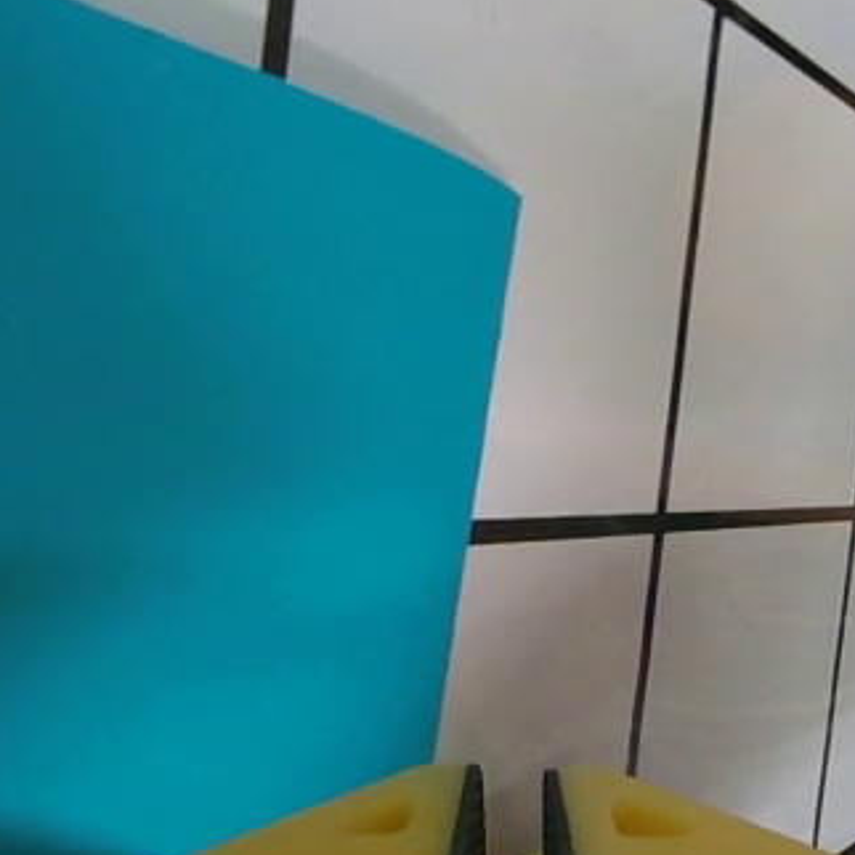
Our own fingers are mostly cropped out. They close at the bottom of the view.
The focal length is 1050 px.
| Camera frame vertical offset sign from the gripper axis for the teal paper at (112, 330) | Up |
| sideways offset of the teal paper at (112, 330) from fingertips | 1.7 in left |
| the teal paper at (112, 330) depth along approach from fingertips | 1.4 in |
